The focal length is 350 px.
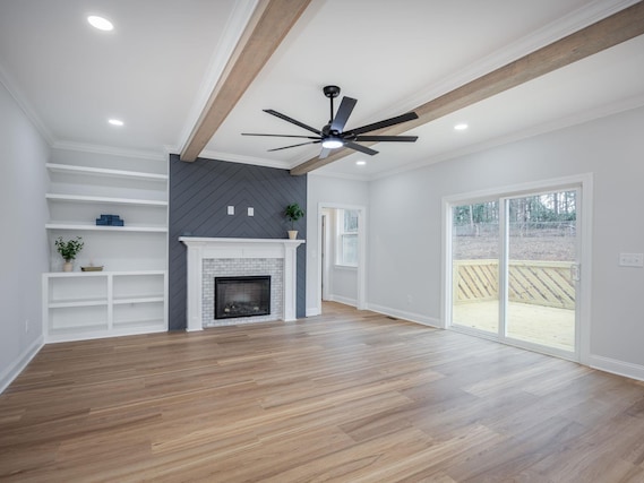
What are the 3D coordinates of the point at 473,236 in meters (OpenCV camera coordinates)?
(2.19, -0.07, 5.03)

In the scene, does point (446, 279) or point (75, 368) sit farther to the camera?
point (446, 279)

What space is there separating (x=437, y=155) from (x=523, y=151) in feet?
4.22

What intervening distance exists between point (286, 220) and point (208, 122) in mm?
2680

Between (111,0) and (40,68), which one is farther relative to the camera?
(40,68)

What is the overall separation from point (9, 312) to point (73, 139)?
8.47ft

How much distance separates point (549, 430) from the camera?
7.82 feet

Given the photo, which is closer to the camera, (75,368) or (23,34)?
(23,34)

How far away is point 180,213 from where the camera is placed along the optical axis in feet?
17.4

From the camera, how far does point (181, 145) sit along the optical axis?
481 cm

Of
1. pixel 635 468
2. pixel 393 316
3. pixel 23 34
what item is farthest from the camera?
pixel 393 316

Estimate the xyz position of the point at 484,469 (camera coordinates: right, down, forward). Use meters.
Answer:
(0.92, 1.29, 1.96)

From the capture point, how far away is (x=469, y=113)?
373 centimetres

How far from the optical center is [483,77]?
9.10ft

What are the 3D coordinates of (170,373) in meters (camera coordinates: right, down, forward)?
(-1.48, 1.30, 3.44)

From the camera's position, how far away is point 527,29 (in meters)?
2.33

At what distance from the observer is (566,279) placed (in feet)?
13.0

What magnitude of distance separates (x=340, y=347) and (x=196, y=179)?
10.9 ft

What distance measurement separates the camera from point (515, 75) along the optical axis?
2624mm

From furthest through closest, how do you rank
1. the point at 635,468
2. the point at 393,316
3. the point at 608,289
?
the point at 393,316 → the point at 608,289 → the point at 635,468

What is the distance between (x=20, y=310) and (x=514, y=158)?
5.83m

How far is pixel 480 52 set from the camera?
2.59m

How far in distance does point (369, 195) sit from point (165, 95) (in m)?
4.32
